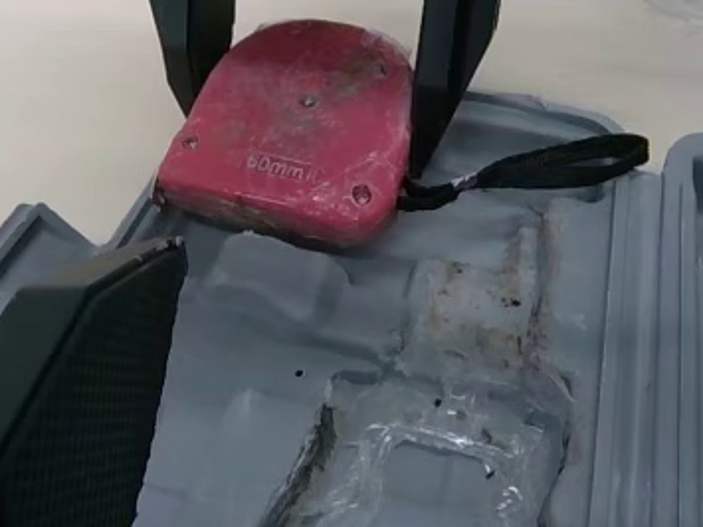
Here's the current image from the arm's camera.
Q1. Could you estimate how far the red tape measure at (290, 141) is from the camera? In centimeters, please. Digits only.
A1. 18.9

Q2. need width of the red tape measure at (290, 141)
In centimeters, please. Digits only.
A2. 5.5

